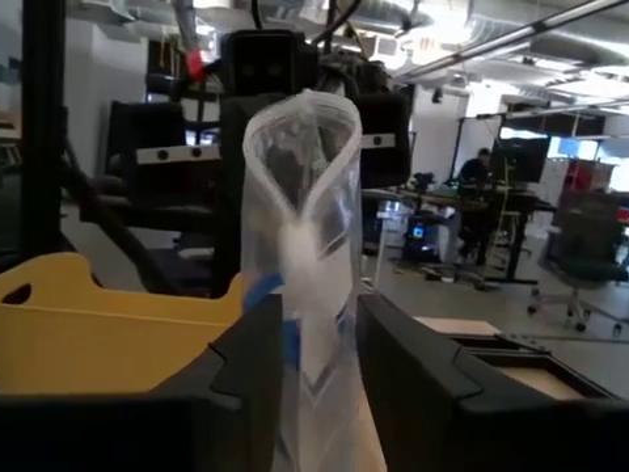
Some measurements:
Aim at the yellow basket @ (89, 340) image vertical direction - Down.
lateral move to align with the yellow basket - Left: 17.4 centimetres.
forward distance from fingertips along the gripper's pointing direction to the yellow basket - 21.2 centimetres.
